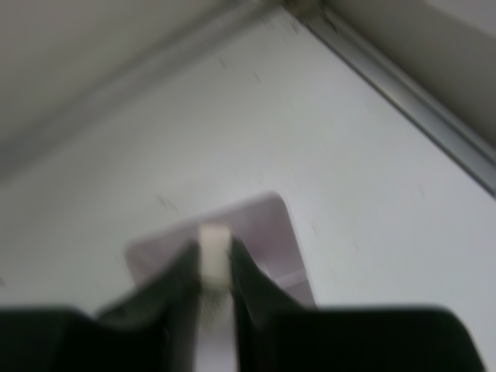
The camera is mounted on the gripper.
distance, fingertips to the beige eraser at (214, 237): 1.3 centimetres
